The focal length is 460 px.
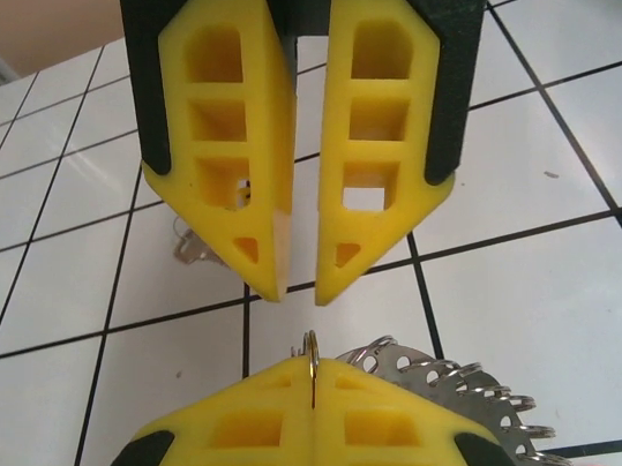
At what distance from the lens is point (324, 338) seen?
24.0 cm

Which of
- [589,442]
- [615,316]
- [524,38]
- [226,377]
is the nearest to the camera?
[589,442]

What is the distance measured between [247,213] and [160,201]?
273 mm

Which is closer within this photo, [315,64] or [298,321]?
[298,321]

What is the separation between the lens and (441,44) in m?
0.079

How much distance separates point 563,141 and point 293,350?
0.190 m

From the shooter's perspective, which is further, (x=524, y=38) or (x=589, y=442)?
(x=524, y=38)

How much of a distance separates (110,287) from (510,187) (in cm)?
26.3

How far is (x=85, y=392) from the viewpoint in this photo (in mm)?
272

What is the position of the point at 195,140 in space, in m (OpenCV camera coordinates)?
(-0.023, -0.018, 0.089)

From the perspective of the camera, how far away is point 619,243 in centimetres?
21.5

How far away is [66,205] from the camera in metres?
0.384

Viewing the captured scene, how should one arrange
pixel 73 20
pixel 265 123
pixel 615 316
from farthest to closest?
pixel 73 20, pixel 615 316, pixel 265 123

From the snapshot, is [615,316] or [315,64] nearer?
[615,316]

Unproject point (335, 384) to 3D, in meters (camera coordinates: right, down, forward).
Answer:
(0.004, 0.027, 0.081)

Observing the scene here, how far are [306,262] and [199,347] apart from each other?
0.257 feet

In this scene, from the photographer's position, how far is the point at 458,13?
7.7 cm

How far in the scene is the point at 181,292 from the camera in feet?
0.948

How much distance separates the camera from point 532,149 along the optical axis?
259 millimetres

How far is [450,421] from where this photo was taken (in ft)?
0.223

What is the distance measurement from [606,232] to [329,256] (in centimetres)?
18.9

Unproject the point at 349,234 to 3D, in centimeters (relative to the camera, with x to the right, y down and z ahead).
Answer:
(0.8, 0.0, 9.1)

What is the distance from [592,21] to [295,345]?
0.937 ft
